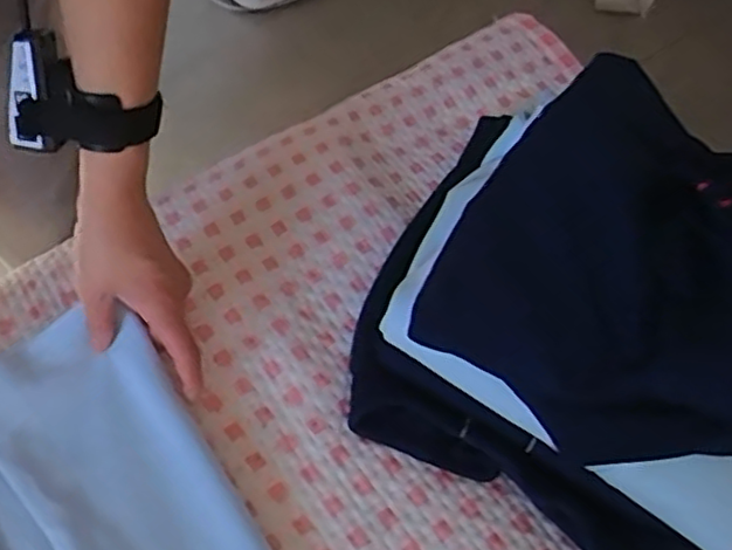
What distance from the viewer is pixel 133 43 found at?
41.2 cm

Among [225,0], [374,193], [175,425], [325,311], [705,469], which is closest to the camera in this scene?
[705,469]

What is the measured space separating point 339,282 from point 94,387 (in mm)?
196

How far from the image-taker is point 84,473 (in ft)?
1.527

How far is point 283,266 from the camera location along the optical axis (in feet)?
1.891

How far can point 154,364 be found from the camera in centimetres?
49.3

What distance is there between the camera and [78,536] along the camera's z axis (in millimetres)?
447

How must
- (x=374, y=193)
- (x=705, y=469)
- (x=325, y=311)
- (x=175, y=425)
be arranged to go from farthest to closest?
(x=374, y=193), (x=325, y=311), (x=175, y=425), (x=705, y=469)

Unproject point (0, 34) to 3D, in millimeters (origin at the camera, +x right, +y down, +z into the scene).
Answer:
(-232, -153, 464)

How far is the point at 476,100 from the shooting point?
0.708 metres

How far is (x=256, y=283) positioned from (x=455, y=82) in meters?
0.297

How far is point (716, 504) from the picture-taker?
0.440 meters

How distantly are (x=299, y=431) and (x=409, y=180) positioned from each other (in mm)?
246

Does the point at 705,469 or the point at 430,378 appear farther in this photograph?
the point at 430,378

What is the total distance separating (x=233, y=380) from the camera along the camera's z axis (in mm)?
525

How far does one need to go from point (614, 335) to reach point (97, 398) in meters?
0.332

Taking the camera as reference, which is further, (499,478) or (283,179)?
(283,179)

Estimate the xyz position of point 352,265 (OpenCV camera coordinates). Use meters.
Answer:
(-0.011, -0.008, 0.584)

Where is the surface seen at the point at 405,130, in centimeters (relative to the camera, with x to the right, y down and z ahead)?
(3.5, -13.3, 68.3)

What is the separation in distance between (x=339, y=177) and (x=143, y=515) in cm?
31.1

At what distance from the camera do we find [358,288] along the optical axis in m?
0.573

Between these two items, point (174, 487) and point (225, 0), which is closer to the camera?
point (174, 487)

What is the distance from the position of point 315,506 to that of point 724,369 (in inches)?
10.47
